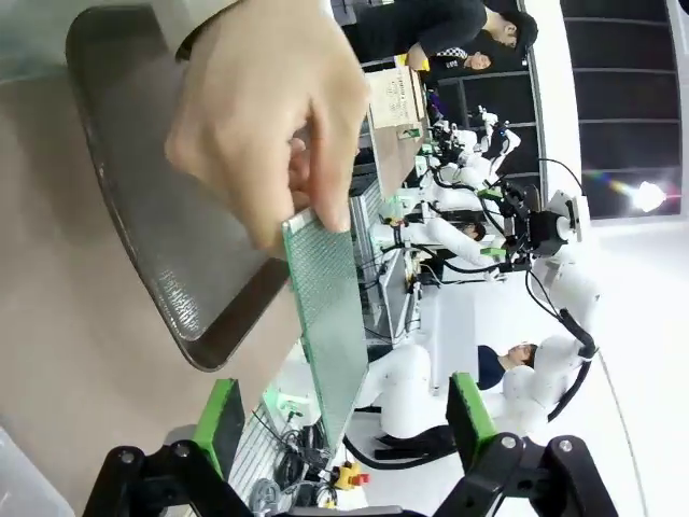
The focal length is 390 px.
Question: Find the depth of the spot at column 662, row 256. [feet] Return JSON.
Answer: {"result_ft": 12.4}

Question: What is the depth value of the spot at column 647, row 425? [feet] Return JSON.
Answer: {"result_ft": 7.2}

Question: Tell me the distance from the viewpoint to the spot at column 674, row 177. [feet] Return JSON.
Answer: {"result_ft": 13.8}

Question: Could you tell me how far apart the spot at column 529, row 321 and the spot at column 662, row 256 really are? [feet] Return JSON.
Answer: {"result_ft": 7.6}

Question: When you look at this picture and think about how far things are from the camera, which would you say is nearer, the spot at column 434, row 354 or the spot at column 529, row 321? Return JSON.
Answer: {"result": "spot at column 434, row 354"}

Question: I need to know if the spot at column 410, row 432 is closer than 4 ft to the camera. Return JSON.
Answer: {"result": true}

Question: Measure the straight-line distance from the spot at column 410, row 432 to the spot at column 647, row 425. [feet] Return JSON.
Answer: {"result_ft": 9.0}

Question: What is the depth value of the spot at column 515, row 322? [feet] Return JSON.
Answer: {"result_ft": 12.0}

